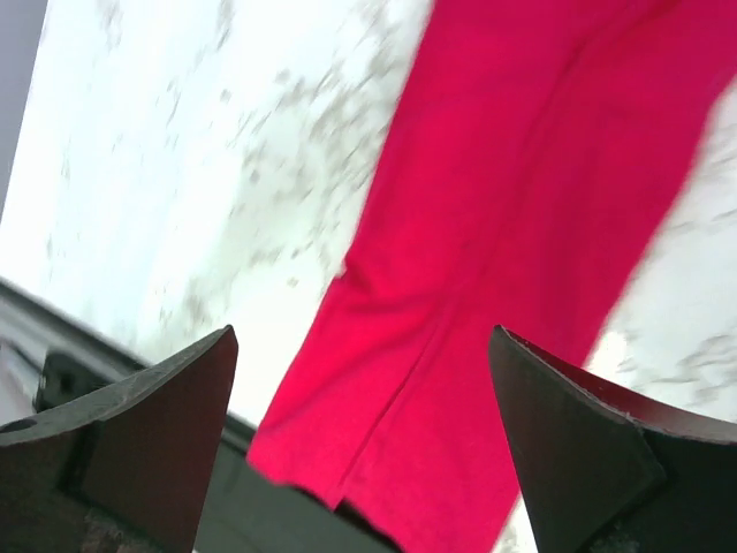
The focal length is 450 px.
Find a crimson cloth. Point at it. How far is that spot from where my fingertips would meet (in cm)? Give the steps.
Where the fingertips would meet: at (360, 340), depth ≈ 14.9 cm
Crimson cloth: at (541, 144), depth ≈ 31.0 cm
Ahead = object depth − fingertip depth = 31.0 − 14.9 = 16.1 cm
Right of the fingertips ≈ 12.3 cm
Down from the fingertips ≈ -11.3 cm
Total distance = √(ahead² + right² + down²) = √(16.1² + 12.3² + (-11.3)²) = 23.2 cm
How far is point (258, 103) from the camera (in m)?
0.410
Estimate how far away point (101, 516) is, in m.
0.074
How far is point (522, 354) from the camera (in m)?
0.119
